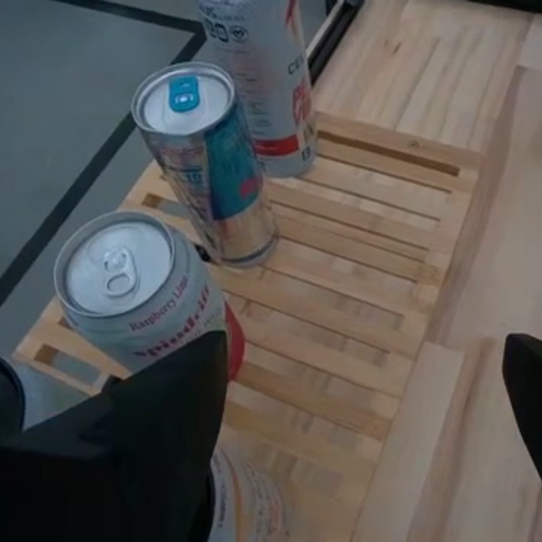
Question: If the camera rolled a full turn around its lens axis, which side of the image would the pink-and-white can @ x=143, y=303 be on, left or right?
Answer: left

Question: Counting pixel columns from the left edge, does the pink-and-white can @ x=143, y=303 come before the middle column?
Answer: yes

